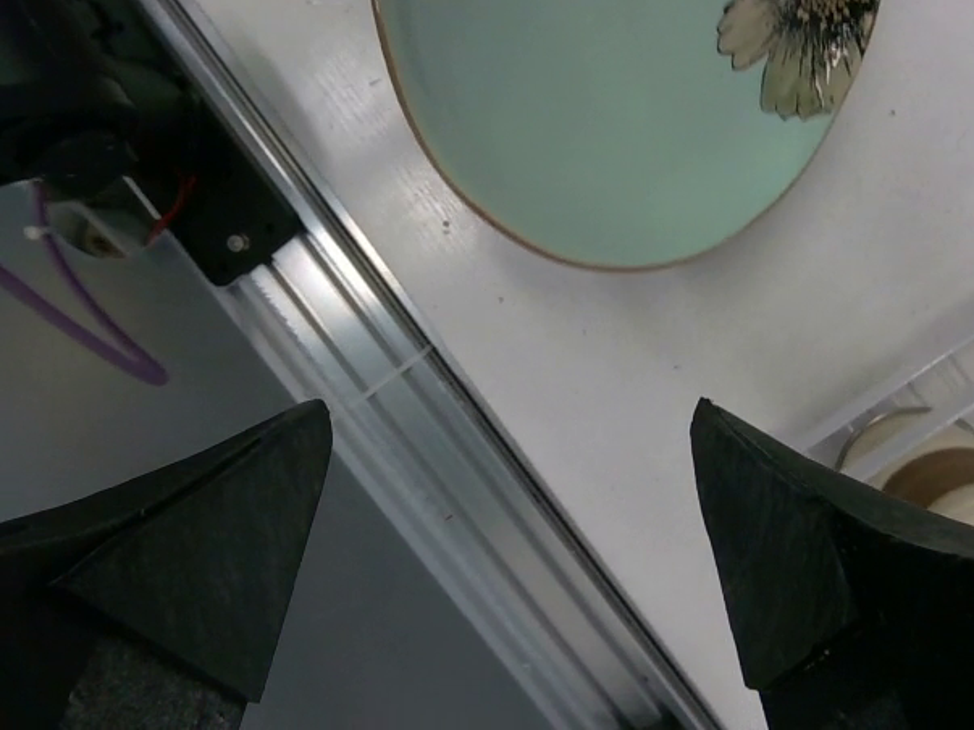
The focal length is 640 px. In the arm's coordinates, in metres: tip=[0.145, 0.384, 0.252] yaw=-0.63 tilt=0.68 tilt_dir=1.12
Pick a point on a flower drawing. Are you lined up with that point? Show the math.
Flower drawing: at (801, 15)
Where the gripper would land if lowered straight down: (580, 290)
Offset right in the picture: about 0.090 m
Offset up in the picture: about 0.121 m
Picture right, in the arm's axes = (cos(yaw), sin(yaw)) = (cos(-0.63), sin(-0.63)) = (0.808, -0.589)
Picture up, in the arm's axes = (-sin(yaw), cos(yaw)) = (0.589, 0.808)
Move = offset right * picture right + offset up * picture up = 0.090 * (0.808, -0.589) + 0.121 * (0.589, 0.808) = (0.144, 0.045) m
Goal = tip + move = (0.145, 0.384) + (0.144, 0.045) = (0.289, 0.429) m
Length of the move = sqrt(0.144^2 + 0.045^2) = 0.151 m
Lined up (within 0.02 m)? 0.151 >= 0.02, so no
